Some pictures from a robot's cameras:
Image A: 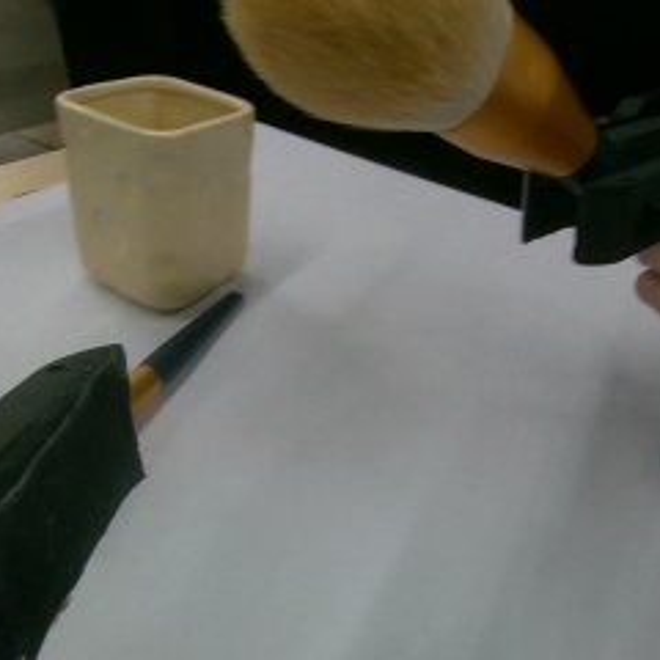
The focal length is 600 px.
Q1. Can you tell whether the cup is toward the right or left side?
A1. left

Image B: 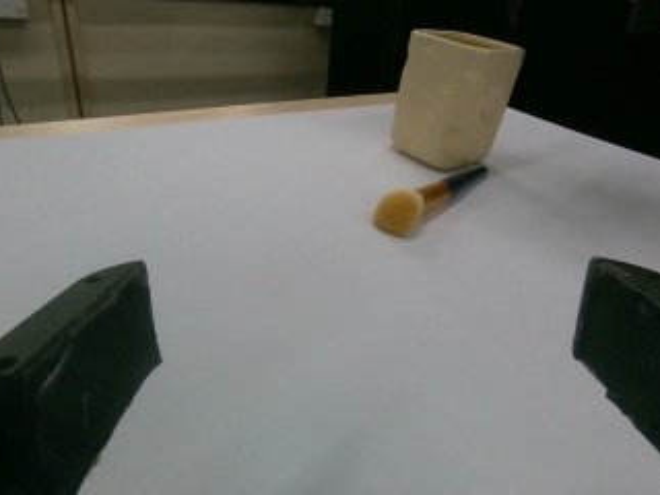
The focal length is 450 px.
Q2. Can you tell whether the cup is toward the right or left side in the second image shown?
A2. right

